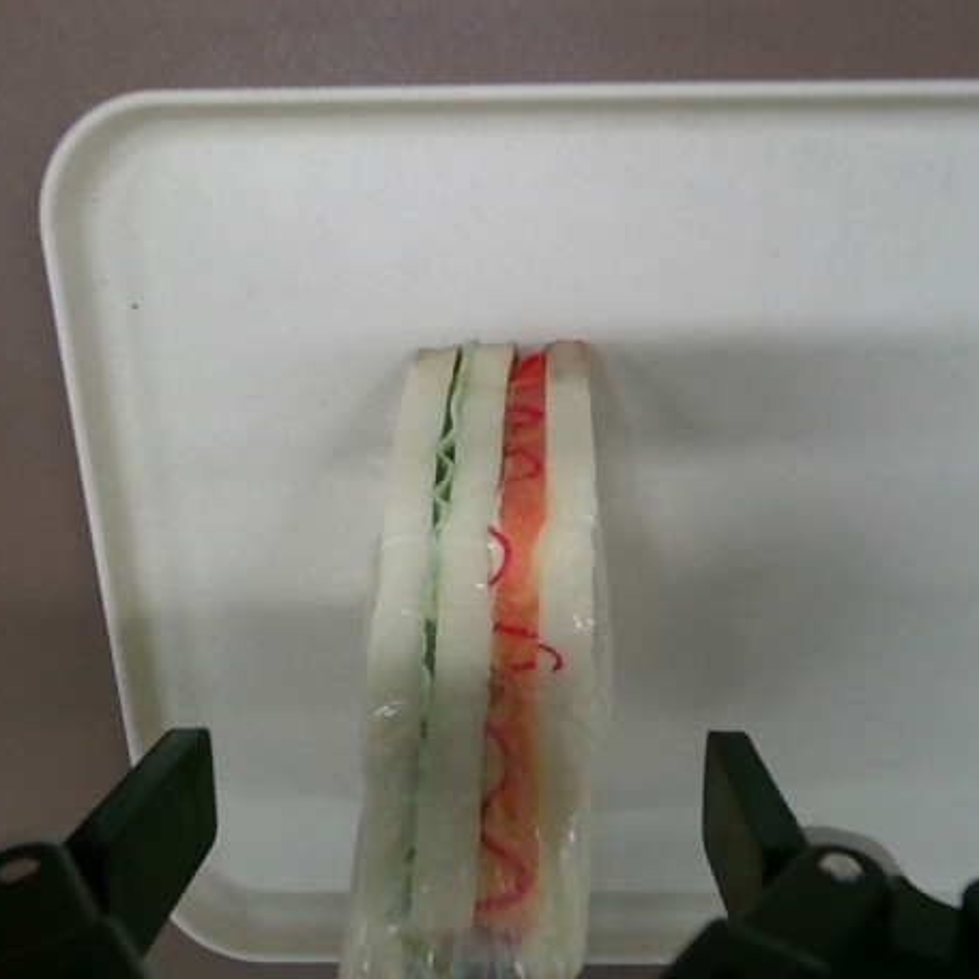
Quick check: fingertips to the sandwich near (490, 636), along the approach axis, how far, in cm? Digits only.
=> 1.0
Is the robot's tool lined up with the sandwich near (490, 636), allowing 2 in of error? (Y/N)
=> Y.
